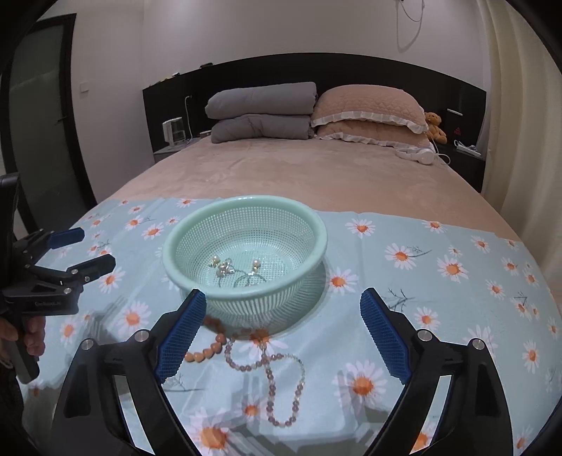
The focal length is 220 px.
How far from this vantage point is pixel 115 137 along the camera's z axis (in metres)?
1.381

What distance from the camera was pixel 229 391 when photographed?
0.176 m

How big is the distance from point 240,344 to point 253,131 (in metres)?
1.154

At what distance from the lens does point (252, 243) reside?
0.364 meters

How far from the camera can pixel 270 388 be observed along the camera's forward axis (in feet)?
0.590

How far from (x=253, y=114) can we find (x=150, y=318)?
114.5 cm

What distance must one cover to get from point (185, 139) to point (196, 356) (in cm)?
175.1

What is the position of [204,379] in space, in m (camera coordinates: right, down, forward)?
(-0.083, 0.159, 0.186)

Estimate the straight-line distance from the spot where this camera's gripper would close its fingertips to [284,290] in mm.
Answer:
91

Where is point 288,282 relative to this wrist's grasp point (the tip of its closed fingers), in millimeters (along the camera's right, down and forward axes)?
(6, 9, 65)

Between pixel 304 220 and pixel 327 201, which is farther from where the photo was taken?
pixel 327 201

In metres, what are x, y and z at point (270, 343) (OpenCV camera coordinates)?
(-0.011, 0.125, 0.223)

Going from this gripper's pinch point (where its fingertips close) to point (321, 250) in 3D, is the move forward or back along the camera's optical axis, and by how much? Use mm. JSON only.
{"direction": "forward", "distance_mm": 100}

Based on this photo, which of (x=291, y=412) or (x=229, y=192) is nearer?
(x=291, y=412)

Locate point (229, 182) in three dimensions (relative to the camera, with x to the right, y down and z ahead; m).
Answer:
(-0.150, -0.152, 0.618)

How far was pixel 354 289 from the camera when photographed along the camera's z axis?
279 millimetres

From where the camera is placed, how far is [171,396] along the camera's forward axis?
0.531ft

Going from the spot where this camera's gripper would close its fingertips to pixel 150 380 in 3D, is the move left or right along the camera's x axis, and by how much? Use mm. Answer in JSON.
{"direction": "left", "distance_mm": 44}

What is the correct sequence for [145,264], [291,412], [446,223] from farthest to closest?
[446,223] > [145,264] > [291,412]

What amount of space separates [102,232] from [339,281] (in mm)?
593

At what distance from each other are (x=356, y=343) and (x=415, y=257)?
0.649 feet

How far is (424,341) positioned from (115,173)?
2.194 metres

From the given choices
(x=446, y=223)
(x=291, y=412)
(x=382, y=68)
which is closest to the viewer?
(x=291, y=412)

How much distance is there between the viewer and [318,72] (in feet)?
3.825

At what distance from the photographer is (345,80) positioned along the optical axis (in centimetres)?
115.7

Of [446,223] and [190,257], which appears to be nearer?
[190,257]

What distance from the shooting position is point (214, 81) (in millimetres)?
1351
